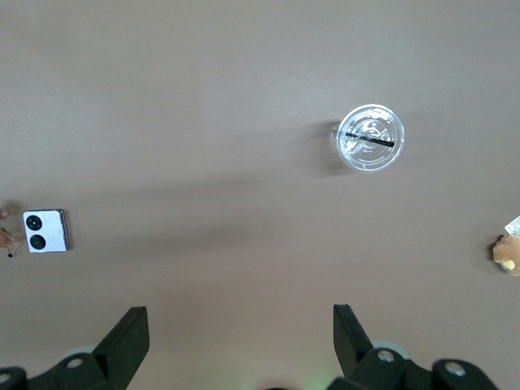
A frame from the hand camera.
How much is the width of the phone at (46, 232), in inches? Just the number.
3.2

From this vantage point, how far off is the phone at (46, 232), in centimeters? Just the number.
61.8

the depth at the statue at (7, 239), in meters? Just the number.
0.622

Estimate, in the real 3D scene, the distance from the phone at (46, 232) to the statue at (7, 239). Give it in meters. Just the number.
0.083

